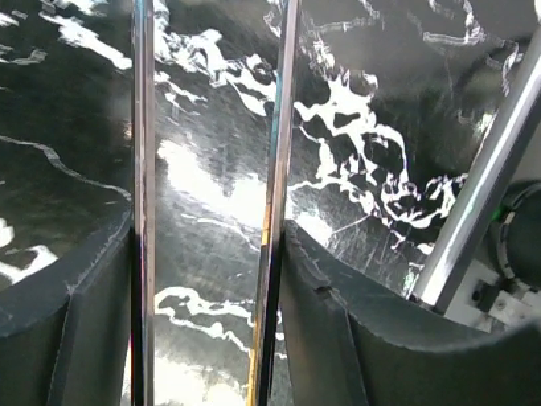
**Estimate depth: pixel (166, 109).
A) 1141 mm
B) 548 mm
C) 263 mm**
C

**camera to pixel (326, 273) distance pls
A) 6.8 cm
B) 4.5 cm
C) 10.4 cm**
C

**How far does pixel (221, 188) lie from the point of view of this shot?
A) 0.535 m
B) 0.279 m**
B

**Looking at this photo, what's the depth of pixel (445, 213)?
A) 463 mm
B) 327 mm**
B

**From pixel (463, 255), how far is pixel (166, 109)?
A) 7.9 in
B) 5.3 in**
A

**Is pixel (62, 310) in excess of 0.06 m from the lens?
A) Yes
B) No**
A

